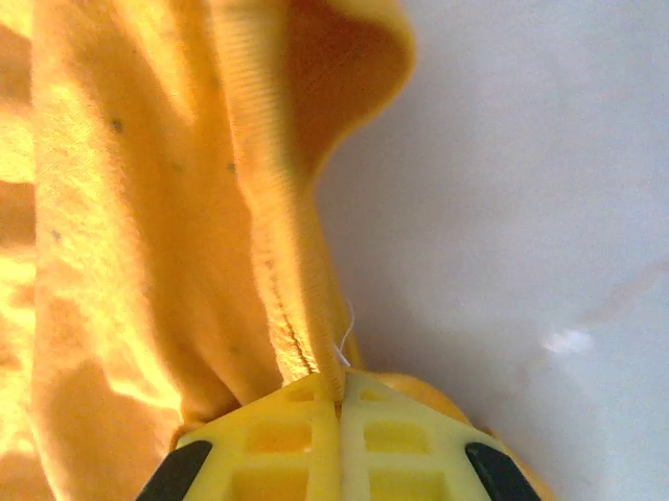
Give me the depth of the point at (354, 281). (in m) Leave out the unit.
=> 0.129
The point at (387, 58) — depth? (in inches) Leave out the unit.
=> 4.1
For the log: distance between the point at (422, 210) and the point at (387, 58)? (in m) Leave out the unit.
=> 0.042
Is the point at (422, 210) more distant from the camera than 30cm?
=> nope
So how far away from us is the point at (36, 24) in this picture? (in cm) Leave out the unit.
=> 10.3
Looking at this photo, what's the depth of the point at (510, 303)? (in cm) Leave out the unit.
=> 12.1
